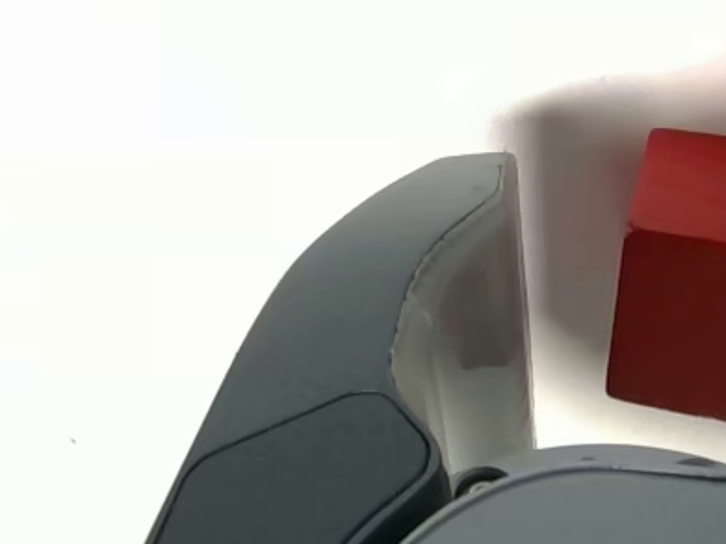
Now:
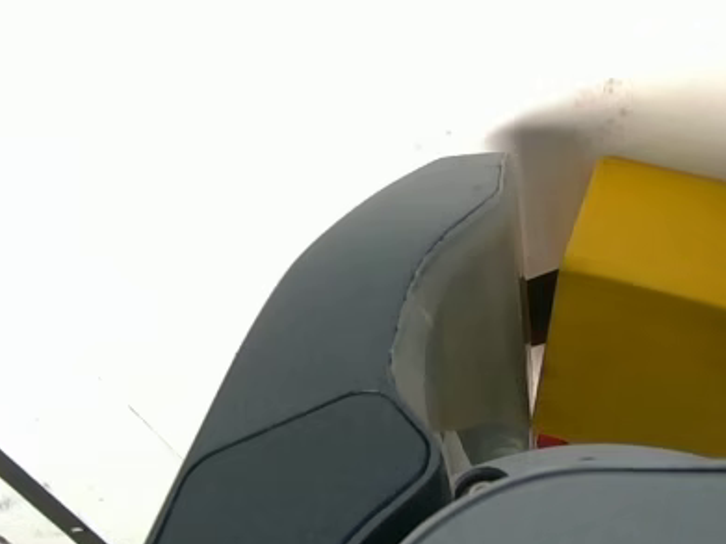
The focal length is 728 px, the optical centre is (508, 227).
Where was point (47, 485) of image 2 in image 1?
out of view
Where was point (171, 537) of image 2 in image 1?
on the gripper
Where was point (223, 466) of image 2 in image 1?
on the gripper
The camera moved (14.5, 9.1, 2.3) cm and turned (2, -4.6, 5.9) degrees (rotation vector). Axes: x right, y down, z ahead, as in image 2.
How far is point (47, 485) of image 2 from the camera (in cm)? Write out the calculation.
Same point in image 1: out of view, so can't triangulate
Estimated depth ≈ 29.6 cm
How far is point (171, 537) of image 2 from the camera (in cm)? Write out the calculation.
Same point in image 1: it moves with the camera, so can't triangulate
Estimated depth ≈ 6.4 cm
